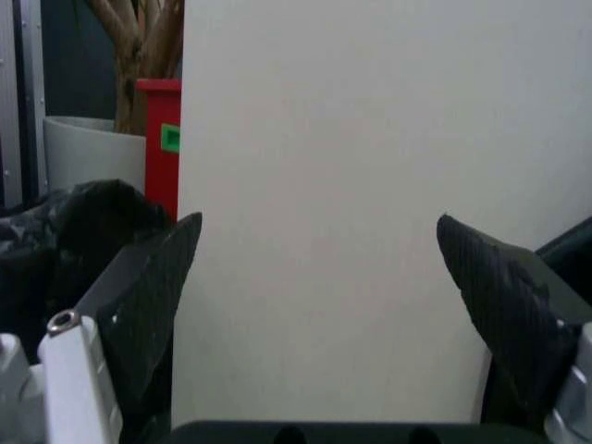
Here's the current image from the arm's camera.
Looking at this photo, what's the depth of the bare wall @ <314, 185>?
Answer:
Estimated at 403 mm.
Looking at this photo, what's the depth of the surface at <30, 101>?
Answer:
Estimated at 831 mm.
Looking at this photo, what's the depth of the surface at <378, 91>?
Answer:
Estimated at 370 mm.
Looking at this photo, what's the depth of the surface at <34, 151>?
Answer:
Estimated at 818 mm.
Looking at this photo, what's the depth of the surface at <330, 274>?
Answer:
Estimated at 415 mm.
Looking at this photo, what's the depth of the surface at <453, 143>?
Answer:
Estimated at 360 mm.
